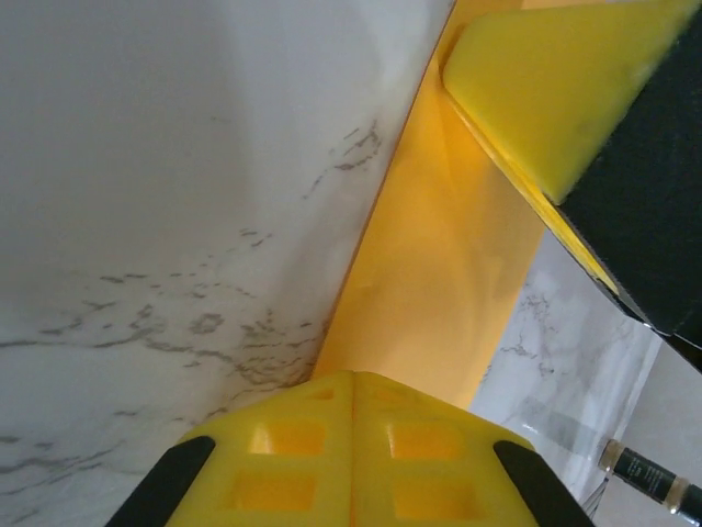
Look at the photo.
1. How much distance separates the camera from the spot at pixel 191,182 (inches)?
2.6 inches
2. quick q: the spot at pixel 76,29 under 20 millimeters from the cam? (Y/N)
N
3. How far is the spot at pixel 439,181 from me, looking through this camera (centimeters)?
10.7 centimeters
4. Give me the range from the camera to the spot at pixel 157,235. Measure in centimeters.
6.4 centimeters
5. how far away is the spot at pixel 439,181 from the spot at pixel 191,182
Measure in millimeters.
63 millimeters
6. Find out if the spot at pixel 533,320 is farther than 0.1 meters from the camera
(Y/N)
Y
